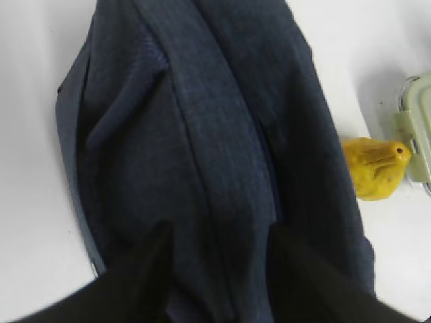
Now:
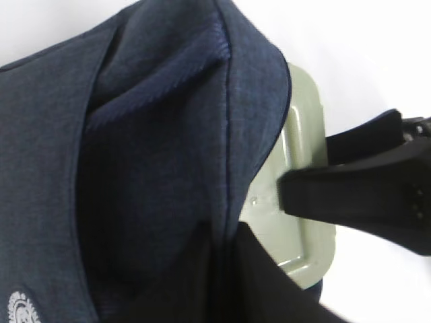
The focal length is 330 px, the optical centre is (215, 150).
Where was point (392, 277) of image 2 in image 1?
out of view
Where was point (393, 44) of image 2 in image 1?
out of view
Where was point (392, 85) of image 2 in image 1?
out of view
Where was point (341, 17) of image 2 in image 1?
out of view
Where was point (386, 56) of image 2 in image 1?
out of view
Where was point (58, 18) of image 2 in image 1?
out of view
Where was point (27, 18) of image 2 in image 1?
out of view
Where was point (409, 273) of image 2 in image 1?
out of view
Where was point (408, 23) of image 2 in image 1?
out of view
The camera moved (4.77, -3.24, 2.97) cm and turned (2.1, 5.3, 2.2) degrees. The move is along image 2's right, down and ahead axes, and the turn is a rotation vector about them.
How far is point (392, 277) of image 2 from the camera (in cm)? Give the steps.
In image 1: out of view, so can't triangulate
Depth ≈ 43.5 cm
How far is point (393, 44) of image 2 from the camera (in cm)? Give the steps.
In image 1: out of view, so can't triangulate
Depth ≈ 54.5 cm
